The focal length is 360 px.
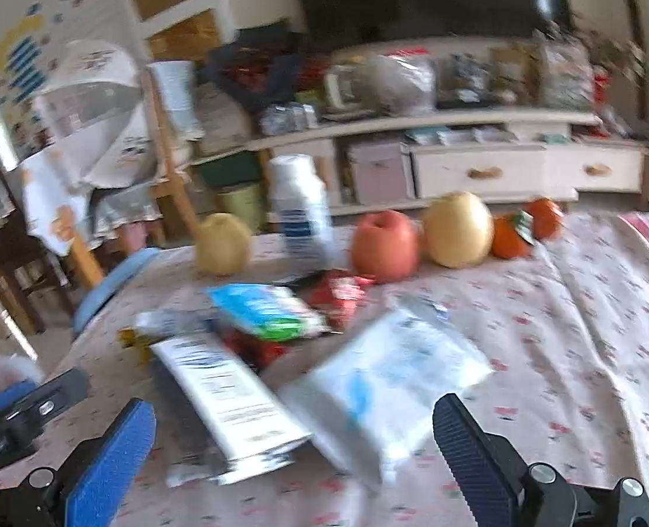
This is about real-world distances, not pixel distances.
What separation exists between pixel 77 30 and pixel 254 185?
61.71 inches

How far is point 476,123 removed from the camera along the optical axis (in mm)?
1300

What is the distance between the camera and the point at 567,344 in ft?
0.83

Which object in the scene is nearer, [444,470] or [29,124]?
[444,470]

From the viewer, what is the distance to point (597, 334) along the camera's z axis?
0.25m

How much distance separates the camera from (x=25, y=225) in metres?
1.08

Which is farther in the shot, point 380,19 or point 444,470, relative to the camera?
point 380,19

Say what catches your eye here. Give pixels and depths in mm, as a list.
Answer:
- cluttered TV cabinet [471,148]: 1264 mm
- silver-white pouch [230,400]: 209 mm
- blue-green packet [265,312]: 267 mm
- red wrapper [339,292]: 346 mm
- white-blue bag [388,383]: 226 mm

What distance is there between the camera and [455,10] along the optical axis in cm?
119.2

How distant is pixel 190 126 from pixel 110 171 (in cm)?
40.3

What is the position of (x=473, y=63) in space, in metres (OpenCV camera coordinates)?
(0.645, -0.865, 1.276)

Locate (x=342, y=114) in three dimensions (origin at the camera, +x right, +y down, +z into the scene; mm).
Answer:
(78, -587, 1338)

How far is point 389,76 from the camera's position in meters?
1.20

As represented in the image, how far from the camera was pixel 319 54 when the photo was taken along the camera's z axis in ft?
4.62

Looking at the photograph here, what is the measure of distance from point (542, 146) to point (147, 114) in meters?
1.56

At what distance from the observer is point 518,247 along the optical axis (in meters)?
0.36

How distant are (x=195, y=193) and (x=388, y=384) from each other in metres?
1.53

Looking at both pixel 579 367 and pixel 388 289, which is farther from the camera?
pixel 388 289
